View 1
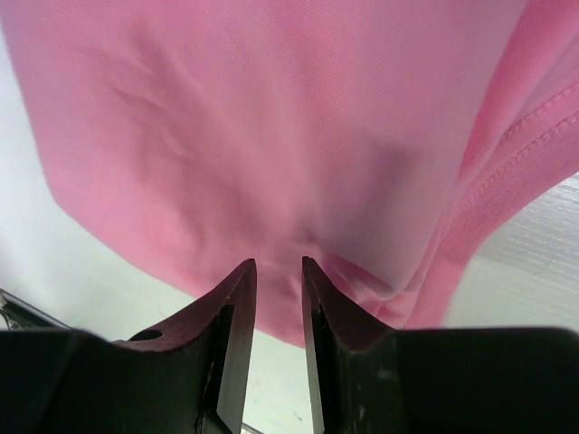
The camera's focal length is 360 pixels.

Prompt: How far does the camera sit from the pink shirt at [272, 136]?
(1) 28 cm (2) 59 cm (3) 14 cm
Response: (3)

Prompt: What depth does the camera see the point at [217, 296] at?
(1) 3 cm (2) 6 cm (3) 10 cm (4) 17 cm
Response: (3)

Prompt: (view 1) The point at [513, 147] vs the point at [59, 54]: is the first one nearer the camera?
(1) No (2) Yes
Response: (2)

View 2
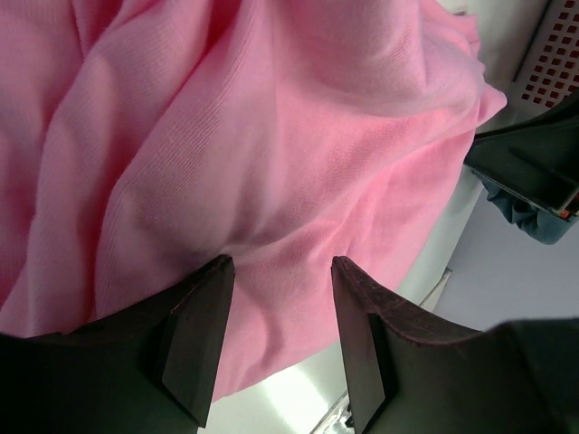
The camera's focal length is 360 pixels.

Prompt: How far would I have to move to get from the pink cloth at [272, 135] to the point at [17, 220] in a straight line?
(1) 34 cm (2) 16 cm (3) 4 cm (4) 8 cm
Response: (4)

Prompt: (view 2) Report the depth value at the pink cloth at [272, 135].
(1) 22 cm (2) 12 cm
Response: (2)

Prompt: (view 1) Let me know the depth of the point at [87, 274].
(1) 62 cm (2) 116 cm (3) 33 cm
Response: (3)

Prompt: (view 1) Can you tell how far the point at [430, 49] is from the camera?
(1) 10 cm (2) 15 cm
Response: (1)

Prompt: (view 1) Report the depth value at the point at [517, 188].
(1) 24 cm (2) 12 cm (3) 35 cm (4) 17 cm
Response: (2)

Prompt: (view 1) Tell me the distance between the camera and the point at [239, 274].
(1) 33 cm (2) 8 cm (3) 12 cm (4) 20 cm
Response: (3)

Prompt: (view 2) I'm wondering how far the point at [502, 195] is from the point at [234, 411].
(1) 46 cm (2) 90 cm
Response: (1)

